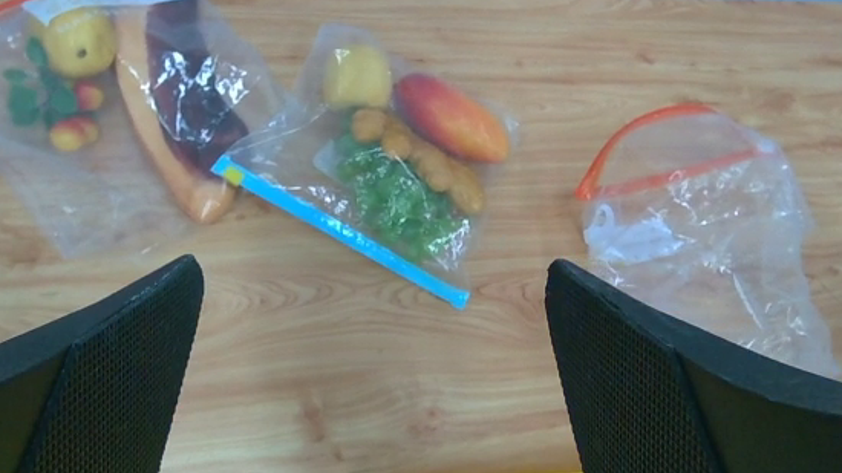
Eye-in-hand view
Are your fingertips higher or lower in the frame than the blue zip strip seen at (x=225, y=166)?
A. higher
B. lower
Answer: B
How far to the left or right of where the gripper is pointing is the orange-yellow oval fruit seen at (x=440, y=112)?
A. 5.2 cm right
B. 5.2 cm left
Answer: A
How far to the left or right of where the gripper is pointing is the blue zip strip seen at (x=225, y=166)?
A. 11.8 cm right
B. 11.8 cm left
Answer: B
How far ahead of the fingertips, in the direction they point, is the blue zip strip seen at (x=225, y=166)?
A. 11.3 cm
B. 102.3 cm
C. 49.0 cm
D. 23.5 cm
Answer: D
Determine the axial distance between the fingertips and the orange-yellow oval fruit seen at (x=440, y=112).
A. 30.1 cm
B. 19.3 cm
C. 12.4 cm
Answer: A
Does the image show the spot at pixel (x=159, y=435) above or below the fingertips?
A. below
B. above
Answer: A
